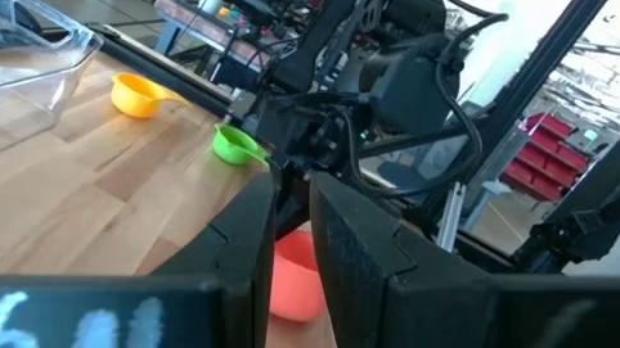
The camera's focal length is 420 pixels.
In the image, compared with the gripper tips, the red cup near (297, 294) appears lower.
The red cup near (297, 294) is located 10.4 in from the end effector's fingertips.
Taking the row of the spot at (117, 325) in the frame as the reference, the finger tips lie above it.
